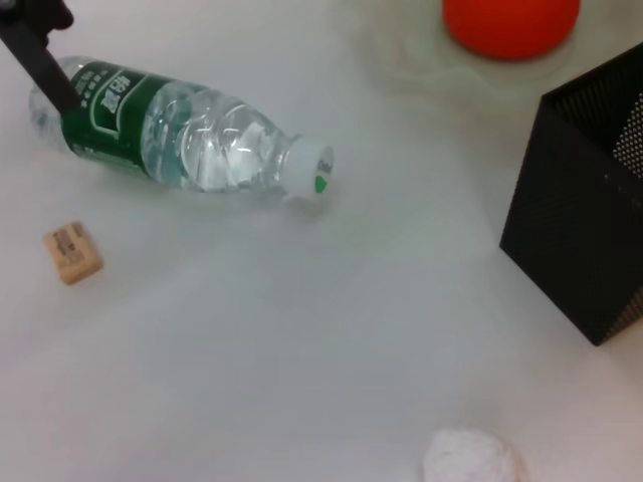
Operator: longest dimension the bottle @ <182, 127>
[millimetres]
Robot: 183 millimetres.
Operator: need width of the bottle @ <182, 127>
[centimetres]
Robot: 5.8 centimetres.
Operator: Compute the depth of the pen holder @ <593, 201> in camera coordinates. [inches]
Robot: 9.4 inches.
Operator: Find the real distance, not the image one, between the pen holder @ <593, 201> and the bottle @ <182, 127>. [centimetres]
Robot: 20.8 centimetres.
